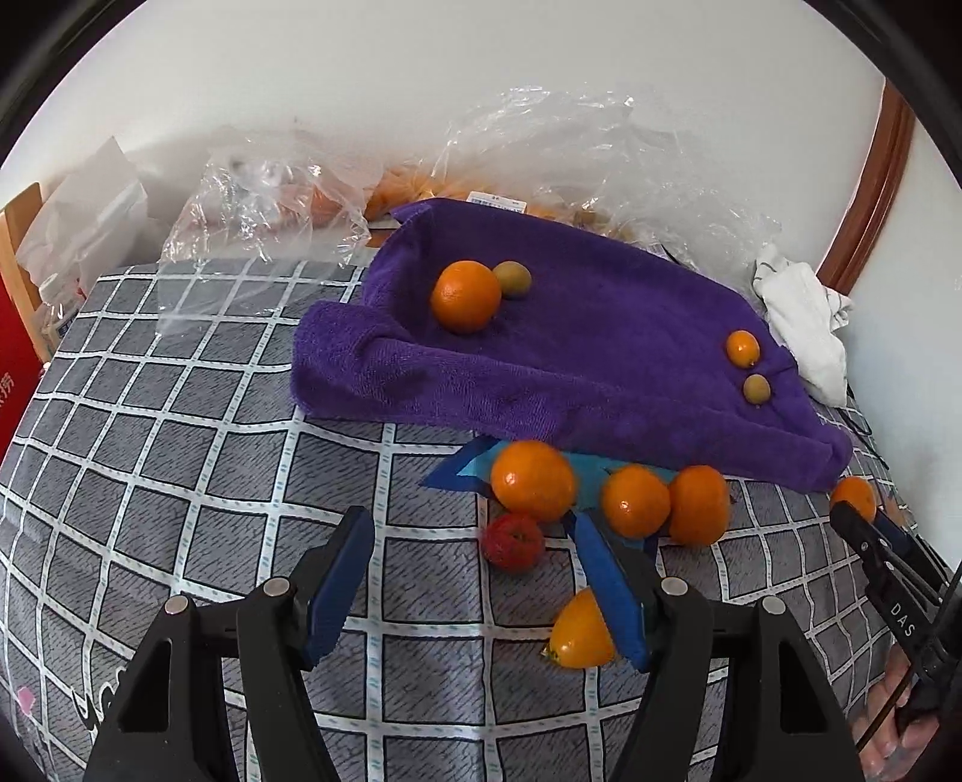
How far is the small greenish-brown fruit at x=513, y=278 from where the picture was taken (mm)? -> 233
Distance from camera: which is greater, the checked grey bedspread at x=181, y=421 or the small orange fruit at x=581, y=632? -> checked grey bedspread
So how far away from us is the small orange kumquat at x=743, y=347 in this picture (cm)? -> 25.3
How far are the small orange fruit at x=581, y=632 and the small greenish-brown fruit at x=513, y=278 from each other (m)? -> 0.208
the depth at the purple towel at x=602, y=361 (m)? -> 0.222
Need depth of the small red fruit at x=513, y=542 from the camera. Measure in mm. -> 127
